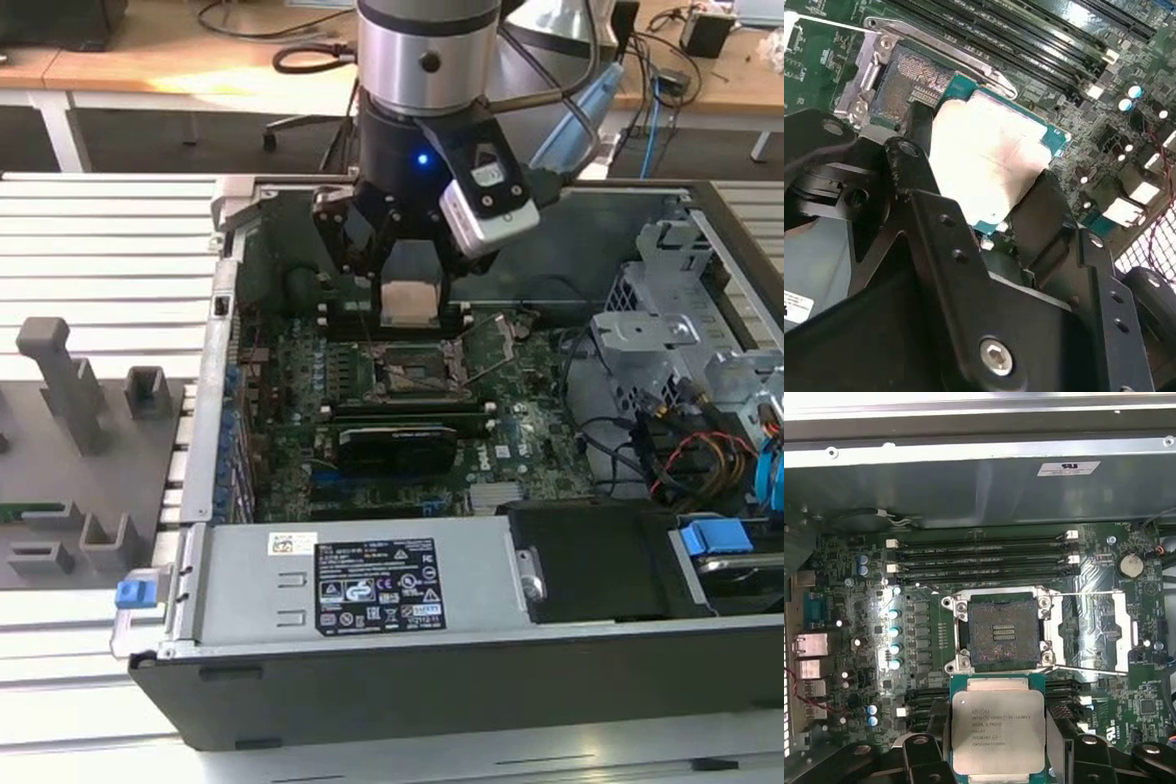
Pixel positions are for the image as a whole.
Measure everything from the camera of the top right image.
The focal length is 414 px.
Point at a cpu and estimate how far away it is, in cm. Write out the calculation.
Pixel: (985, 153)
Edge pixels: (932, 130), (1031, 186)
Size in pixels = sqrt((1031 - 932)**2 + (186 - 130)**2) = 114 px
Physical size ~ 4.1 cm
Depth = focal length * physical size / size in pixels = 414 * 4.1 / 114 = 14.9 cm
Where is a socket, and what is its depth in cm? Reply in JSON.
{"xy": [911, 86], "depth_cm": 26.1}
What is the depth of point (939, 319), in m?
0.066
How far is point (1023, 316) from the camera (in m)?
0.082
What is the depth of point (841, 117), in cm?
27.3
